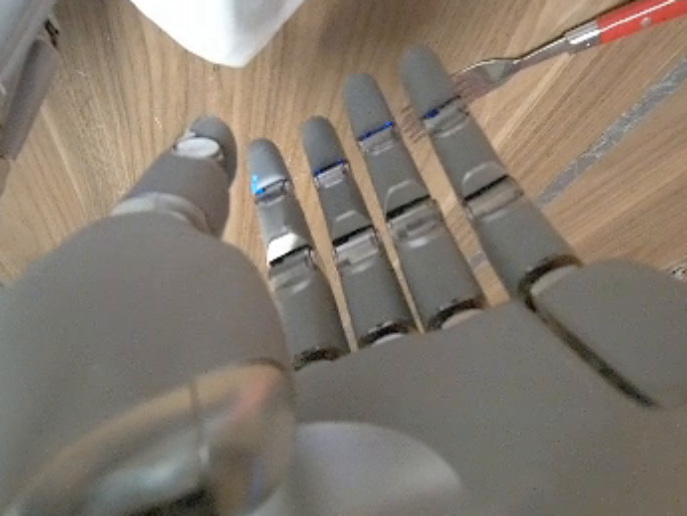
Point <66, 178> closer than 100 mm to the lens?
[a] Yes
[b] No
b
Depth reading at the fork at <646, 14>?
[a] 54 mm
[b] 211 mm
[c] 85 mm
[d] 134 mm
b
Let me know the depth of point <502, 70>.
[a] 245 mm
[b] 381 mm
a
